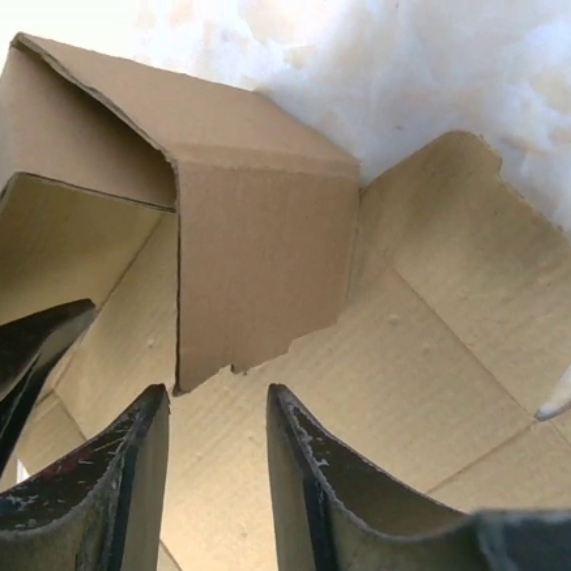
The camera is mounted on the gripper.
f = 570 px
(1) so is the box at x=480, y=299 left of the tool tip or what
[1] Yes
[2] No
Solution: 2
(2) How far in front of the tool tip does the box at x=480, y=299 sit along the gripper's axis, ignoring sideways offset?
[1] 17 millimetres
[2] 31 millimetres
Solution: 2
